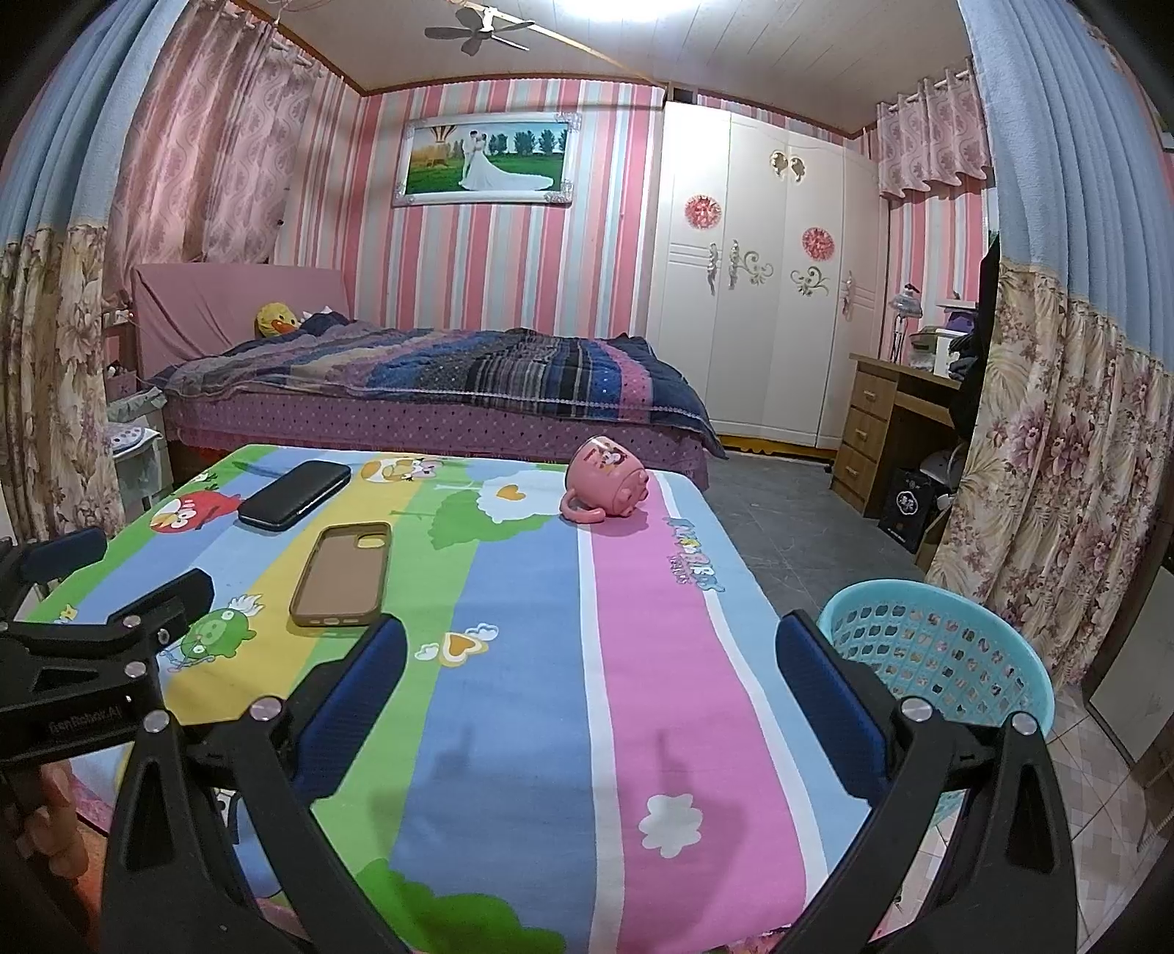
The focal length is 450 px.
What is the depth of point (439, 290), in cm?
294.9
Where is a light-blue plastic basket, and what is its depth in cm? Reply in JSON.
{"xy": [931, 643], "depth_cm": 35.7}
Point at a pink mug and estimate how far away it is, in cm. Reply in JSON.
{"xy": [605, 475], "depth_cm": 48.2}
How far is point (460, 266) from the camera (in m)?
2.890
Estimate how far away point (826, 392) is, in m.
2.558
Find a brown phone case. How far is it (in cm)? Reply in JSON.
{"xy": [340, 588], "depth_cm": 32.4}
